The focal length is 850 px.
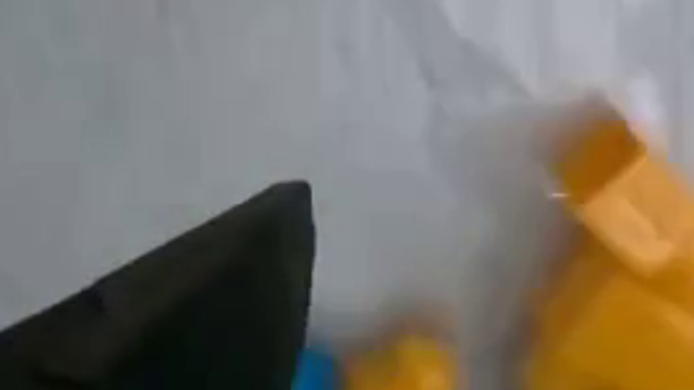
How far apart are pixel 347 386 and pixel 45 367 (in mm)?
248

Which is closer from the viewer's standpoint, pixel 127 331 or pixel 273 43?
pixel 127 331

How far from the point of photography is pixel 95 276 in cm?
30.3

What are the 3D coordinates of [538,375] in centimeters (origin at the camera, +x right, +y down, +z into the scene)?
(6.8, 6.3, 30.1)

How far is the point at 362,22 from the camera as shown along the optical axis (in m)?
0.27

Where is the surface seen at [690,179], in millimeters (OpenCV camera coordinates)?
(123, -5, 292)

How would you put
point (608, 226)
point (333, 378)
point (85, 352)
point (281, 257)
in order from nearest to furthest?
point (85, 352), point (281, 257), point (608, 226), point (333, 378)

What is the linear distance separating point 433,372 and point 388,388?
0.053ft

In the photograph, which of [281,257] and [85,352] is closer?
[85,352]

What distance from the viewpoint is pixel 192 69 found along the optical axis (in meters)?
0.27

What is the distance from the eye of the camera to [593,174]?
0.27 m

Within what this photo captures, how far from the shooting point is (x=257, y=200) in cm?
10.3

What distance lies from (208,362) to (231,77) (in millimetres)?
201

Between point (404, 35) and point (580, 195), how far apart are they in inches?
3.04

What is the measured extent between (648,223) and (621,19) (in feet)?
0.22

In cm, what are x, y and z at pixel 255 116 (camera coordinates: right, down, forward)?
(-2.8, -2.6, 28.0)

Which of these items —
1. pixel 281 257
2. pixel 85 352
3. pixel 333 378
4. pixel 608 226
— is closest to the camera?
pixel 85 352

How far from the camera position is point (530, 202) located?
11.58 inches

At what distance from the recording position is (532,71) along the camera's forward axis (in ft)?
0.90

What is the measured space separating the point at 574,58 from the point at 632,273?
2.94 inches

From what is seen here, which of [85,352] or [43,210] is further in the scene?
[43,210]

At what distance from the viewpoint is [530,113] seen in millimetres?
281

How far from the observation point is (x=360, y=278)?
0.31 metres
